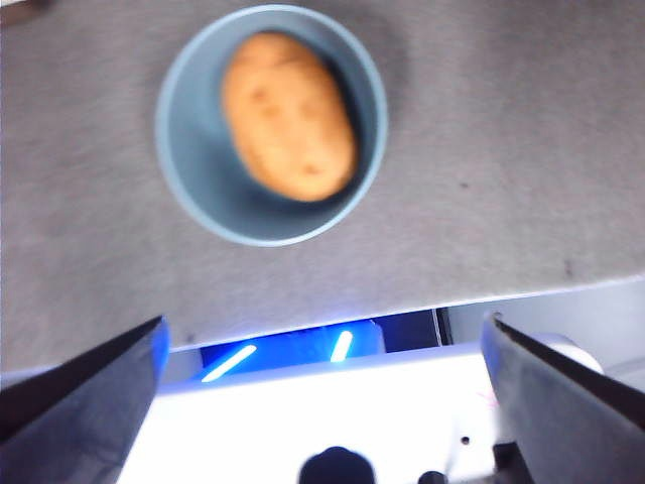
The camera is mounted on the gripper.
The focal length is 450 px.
offset fingertips→the bowl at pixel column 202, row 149, gripper frame, all three axes
Give it in m.
Answer: 0.075 m left, 0.026 m up and 0.152 m forward
